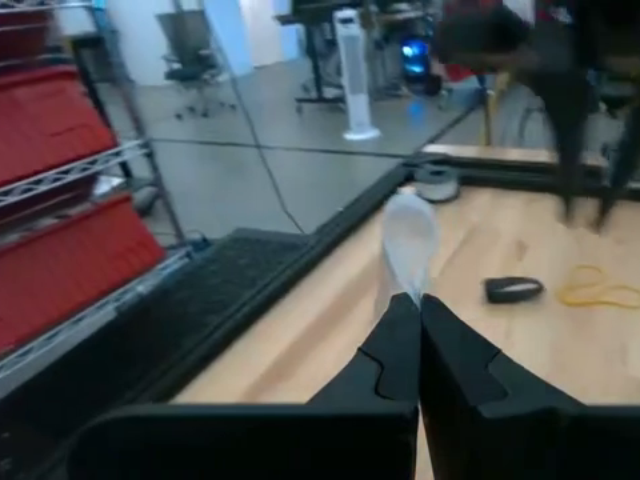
> Please report the distance between the lens and the small spool at (435, 179). Measure in meters.
0.635
> I'm about to grab the small spool at (435, 179). How wide is it? Measure in meters.
0.064
